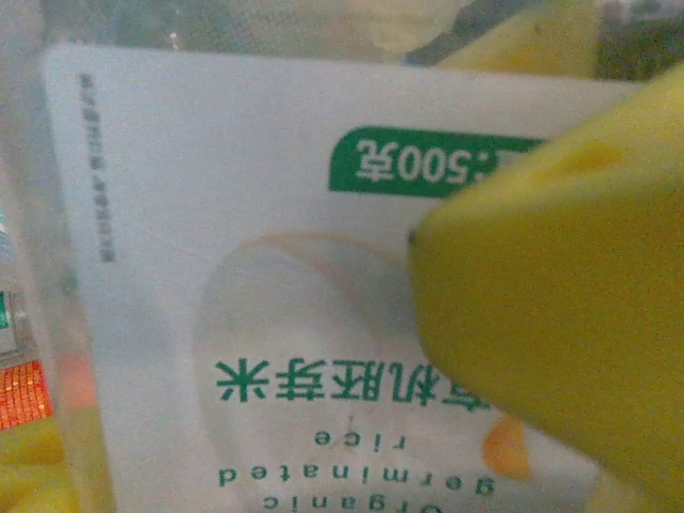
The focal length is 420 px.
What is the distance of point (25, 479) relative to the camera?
5.8cm

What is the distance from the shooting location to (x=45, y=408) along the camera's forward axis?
0.695ft

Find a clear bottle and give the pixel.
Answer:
(258, 215)

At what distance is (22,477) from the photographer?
5.9 centimetres

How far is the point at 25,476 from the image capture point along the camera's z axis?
5.9 cm

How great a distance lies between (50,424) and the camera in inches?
2.82

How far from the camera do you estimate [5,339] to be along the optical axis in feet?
0.77
